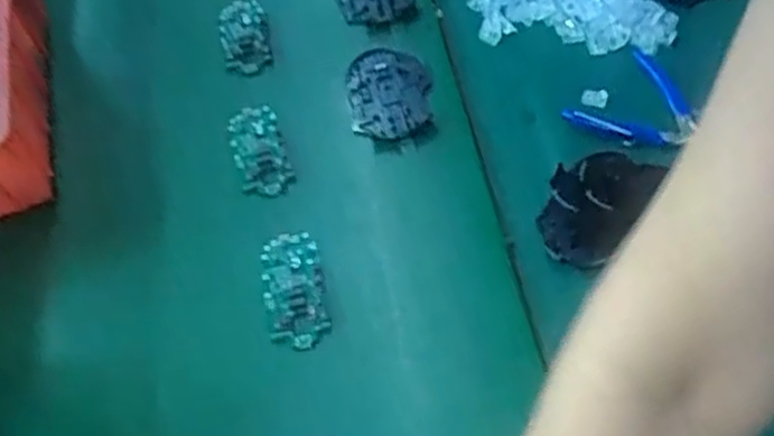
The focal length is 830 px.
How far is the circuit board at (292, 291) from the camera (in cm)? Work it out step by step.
Endpoints: (284, 233), (304, 351)
Actual span ≈ 9.0 cm
Span in the image = √((304 − 284)² + (351 − 233)²) = 120 px
Depth = focal length × actual span ÷ span in the image = 830 × 9.0 ÷ 120 = 62.2 cm
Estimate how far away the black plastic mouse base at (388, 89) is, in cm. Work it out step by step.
Endpoints: (388, 48), (388, 142)
Actual span ≈ 8.4 cm
Span in the image = 142 − 48 = 94 px
Depth = focal length × actual span ÷ span in the image = 830 × 8.4 ÷ 94 = 74.2 cm
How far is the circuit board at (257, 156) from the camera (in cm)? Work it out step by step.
Endpoints: (245, 107), (274, 197)
Actual span ≈ 8.1 cm
Span in the image = √((274 − 245)² + (197 − 107)²) = 95 px
Depth = focal length × actual span ÷ span in the image = 830 × 8.1 ÷ 95 = 70.8 cm
